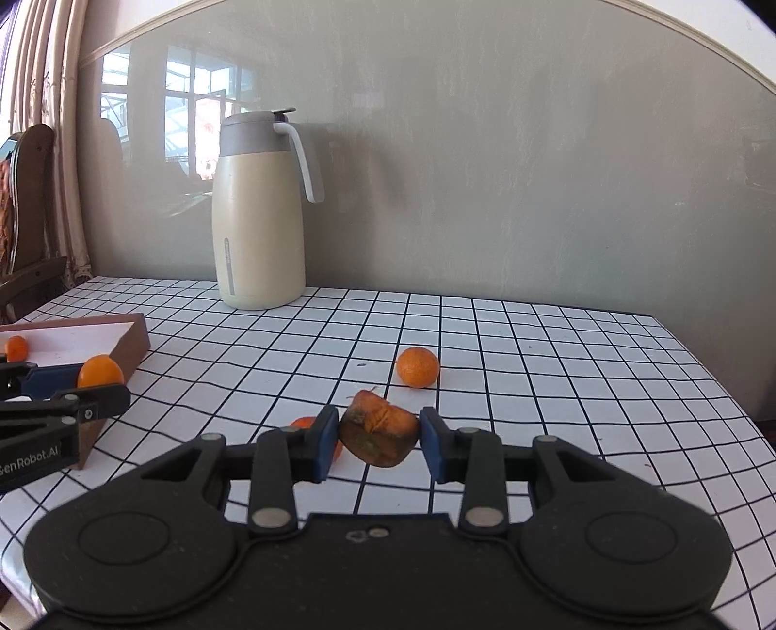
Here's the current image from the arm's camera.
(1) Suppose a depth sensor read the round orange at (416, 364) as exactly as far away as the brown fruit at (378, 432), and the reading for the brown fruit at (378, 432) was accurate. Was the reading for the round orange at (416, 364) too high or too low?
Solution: too low
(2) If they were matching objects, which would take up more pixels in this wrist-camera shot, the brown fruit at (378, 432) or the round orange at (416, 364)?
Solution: the brown fruit
